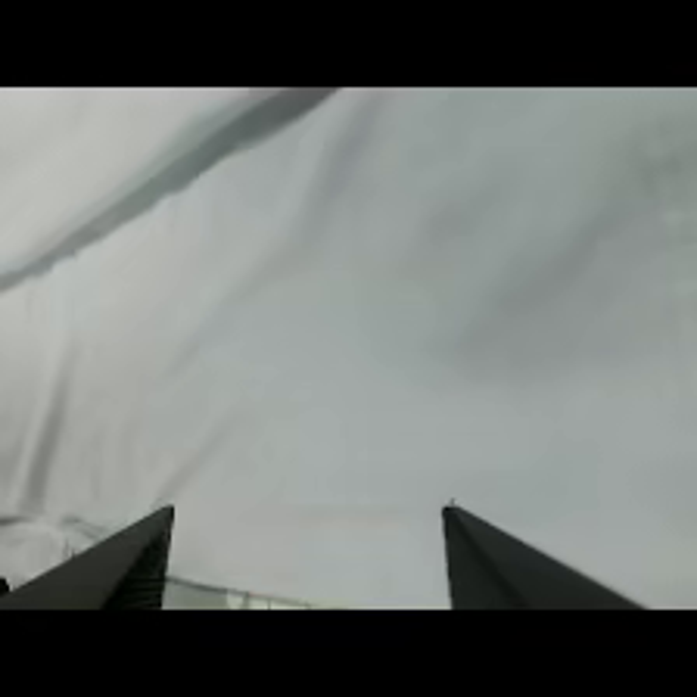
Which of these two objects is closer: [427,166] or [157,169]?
[427,166]

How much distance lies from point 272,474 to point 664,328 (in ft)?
0.635

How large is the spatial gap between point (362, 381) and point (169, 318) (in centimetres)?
13.7

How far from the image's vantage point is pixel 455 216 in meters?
0.245

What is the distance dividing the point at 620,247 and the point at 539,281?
0.086ft

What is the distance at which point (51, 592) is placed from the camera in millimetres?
138

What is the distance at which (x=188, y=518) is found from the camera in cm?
41.2

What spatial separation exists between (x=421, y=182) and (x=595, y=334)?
0.264 feet

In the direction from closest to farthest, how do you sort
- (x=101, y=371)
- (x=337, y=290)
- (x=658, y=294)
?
1. (x=658, y=294)
2. (x=337, y=290)
3. (x=101, y=371)

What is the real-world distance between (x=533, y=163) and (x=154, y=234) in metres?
0.214

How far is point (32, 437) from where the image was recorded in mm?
538

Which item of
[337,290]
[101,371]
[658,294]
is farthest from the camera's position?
[101,371]

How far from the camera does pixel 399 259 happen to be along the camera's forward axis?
0.264 metres

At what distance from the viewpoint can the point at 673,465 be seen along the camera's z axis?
0.708ft

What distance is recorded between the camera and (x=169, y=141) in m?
0.351

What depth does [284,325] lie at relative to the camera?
12.44 inches

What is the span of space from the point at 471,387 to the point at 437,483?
44mm

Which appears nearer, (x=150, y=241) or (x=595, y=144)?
(x=595, y=144)

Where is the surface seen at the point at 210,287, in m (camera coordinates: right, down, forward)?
(-0.046, -0.049, 0.352)

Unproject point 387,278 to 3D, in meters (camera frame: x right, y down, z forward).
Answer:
(0.032, -0.041, 0.270)

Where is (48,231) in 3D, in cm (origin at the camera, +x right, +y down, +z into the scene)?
(-16.1, -9.8, 45.1)

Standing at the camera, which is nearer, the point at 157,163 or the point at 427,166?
the point at 427,166

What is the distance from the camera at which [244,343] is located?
34.1 cm
